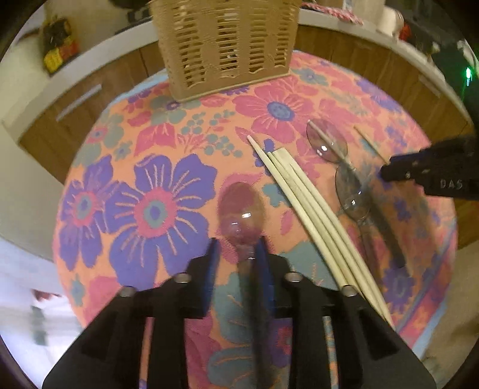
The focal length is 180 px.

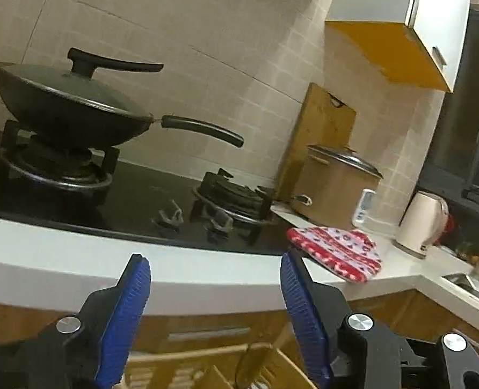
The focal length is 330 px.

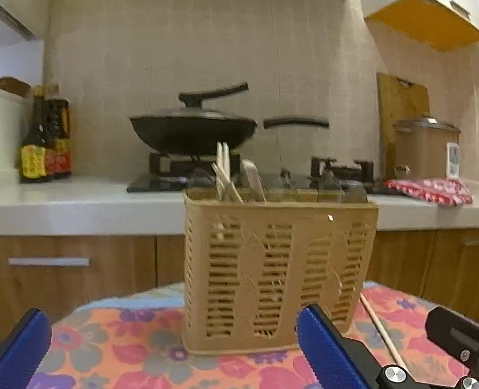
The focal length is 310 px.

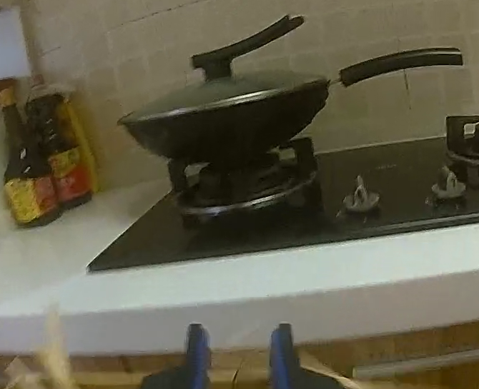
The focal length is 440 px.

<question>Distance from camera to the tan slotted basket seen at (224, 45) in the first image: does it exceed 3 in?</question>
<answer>yes</answer>
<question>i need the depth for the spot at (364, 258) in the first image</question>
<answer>4.7 in</answer>
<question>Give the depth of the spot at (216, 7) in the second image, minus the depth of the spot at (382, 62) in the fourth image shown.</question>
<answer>11.8 in</answer>
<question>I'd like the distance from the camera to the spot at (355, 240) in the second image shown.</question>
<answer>31.7 in</answer>
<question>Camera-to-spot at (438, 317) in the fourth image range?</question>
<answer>12.8 in</answer>
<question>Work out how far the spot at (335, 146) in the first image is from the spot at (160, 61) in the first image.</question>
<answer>15.3 in</answer>
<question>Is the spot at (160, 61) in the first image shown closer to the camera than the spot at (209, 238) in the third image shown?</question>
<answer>no</answer>
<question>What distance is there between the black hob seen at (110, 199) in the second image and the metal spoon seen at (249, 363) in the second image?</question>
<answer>14.2 in</answer>
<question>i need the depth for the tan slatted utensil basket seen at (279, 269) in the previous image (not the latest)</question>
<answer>10.3 in</answer>
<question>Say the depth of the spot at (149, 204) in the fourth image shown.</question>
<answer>29.9 in</answer>
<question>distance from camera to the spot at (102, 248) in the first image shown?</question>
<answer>4.9 in</answer>
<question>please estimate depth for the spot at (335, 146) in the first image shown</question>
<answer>6.7 in</answer>
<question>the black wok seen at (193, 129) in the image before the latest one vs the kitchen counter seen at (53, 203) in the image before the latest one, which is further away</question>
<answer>the black wok</answer>
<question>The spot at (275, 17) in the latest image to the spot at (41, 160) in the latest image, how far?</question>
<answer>21.4 in</answer>
